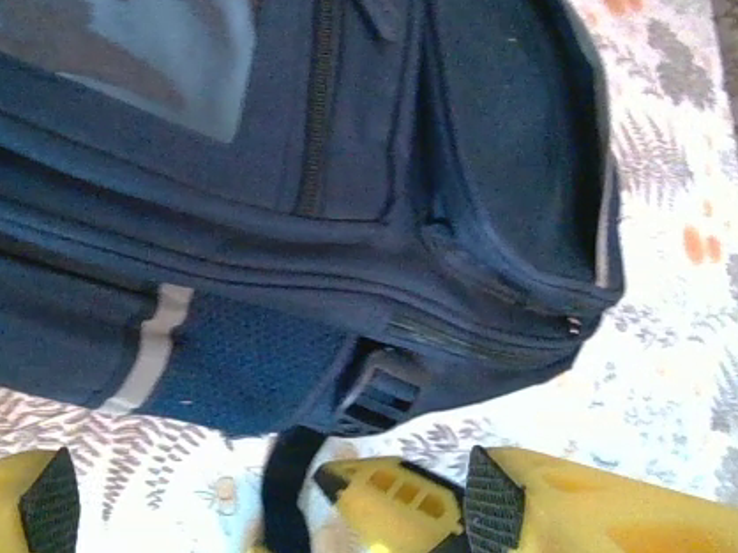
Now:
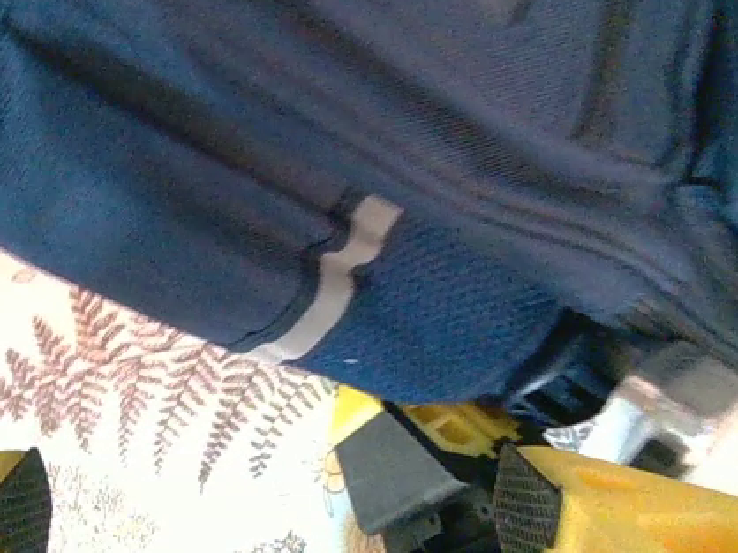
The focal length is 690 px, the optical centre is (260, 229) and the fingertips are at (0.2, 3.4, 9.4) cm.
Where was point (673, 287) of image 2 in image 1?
[424, 304]
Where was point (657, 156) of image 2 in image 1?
[375, 213]
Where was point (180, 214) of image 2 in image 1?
[19, 311]
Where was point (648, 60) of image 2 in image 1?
[361, 144]
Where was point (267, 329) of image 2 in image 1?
[106, 387]
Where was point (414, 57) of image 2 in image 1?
[145, 182]
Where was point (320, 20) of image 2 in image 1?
[71, 172]
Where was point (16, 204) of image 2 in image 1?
out of view
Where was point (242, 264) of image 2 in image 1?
[75, 340]
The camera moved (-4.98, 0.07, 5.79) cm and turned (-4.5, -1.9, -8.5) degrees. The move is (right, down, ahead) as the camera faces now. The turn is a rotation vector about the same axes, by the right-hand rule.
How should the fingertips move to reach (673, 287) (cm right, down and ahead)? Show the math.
Same point in image 1: (424, 304)
Lens distortion: small
Without the rotation = (424, 304) rotated by (4.5, 1.9, 8.5) degrees = (438, 275)
Parallax in x = 438 - 673 = -235 px
Pixels from centre = 438 - 260 = 178 px
Depth = (focal length × move right - pixels from centre × move ahead) / parallax = (690 × (-4.98) - 178 × 5.79) / (-235) = (-3436.2 - 1030.62) / (-235) = -4466.82 / (-235) = 19.0 cm
Right of the camera = (x - centre x) × depth / focal length = (673 - 260) × 19.0 / 690 = 11.4 cm
Down from the camera = (y - centre y) × depth / focal length = (287 - 229) × 19.0 / 690 = 1.6 cm
Offset = (right, down, depth) - fingertips = (11.4, 1.6, 19.0) - (0.2, 3.4, 9.4) = (11.2, -1.8, 9.6) cm
Is that point where the fingertips would close? no
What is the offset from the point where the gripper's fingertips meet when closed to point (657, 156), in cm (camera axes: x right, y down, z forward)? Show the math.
Same point in image 1: (375, 213)
Lens distortion: small
Without the rotation = (375, 213) rotated by (4.5, 1.9, 8.5) degrees = (404, 178)
Parallax in x = 404 - 657 = -253 px
Pixels from centre = 404 - 260 = 144 px
Depth = (focal length × move right - pixels from centre × move ahead) / parallax = (690 × (-4.98) - 144 × 5.79) / (-253) = (-3436.2 - 833.76) / (-253) = -4269.96 / (-253) = 16.9 cm
Right of the camera = (x - centre x) × depth / focal length = (657 - 260) × 16.9 / 690 = 9.7 cm
Down from the camera = (y - centre y) × depth / focal length = (156 - 229) × 16.9 / 690 = -1.8 cm
Offset = (right, down, depth) - fingertips = (9.7, -1.8, 16.9) - (0.2, 3.4, 9.4) = (9.5, -5.2, 7.5) cm
Is that point where the fingertips would close? no
